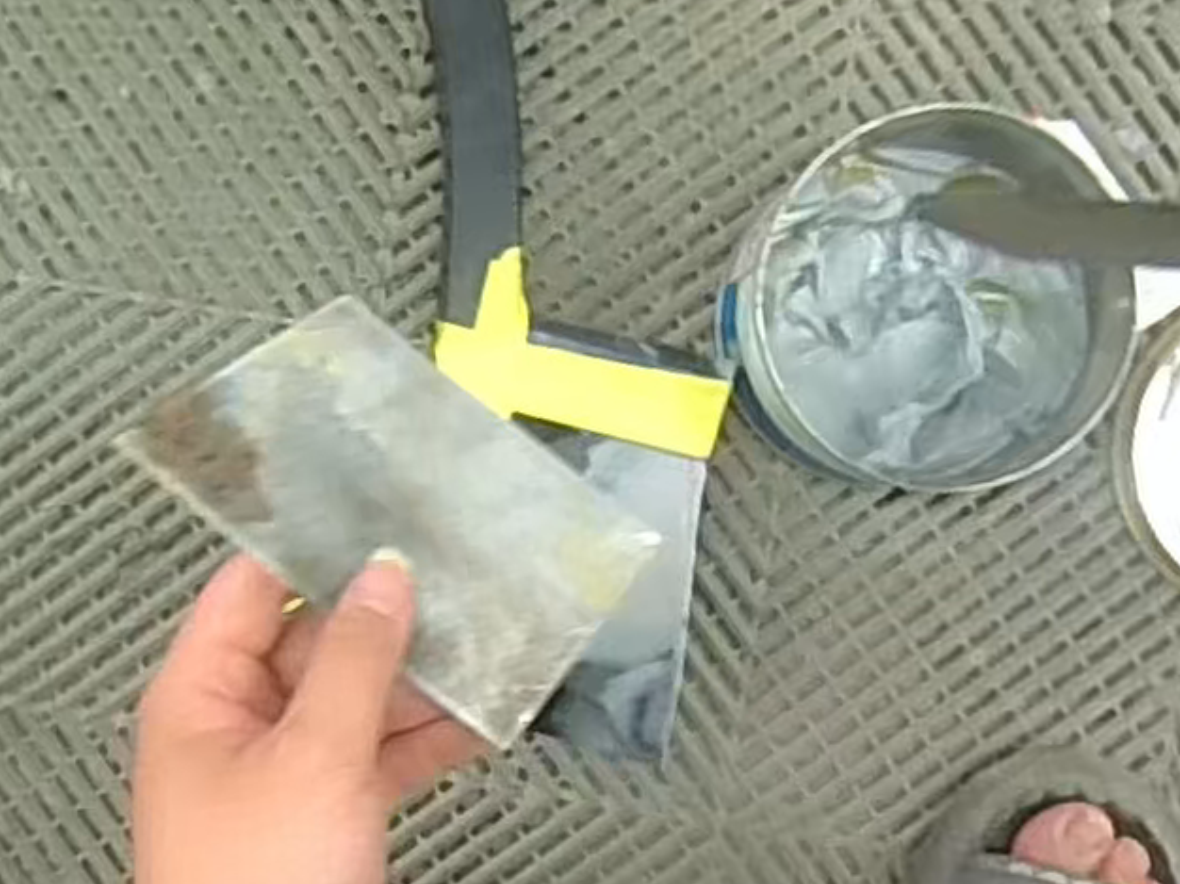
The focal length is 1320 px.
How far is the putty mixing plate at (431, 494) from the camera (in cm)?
36.6
